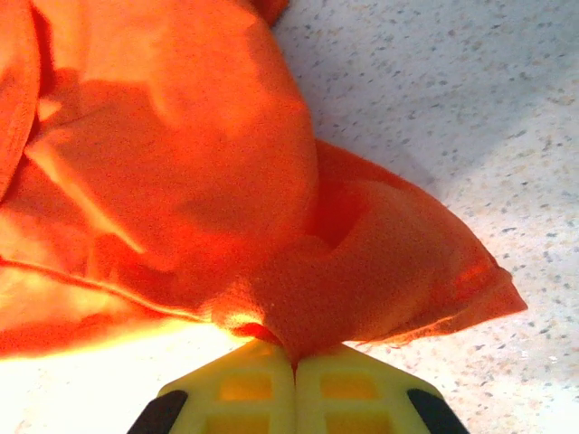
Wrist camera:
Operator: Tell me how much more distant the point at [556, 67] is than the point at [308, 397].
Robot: It's 10.1 centimeters farther away.
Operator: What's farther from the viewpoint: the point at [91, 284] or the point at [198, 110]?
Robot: The point at [91, 284], I'd say.
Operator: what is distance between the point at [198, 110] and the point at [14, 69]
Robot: Just about 15.2 centimeters.
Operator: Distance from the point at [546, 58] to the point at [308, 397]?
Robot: 18.8 centimeters or so.
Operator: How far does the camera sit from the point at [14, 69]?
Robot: Depth: 23.3 centimeters.
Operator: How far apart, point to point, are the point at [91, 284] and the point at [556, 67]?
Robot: Close to 27.7 centimeters.
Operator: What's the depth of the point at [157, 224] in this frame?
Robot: Maybe 17.7 centimeters.
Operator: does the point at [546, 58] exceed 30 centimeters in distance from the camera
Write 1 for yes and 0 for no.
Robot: 0
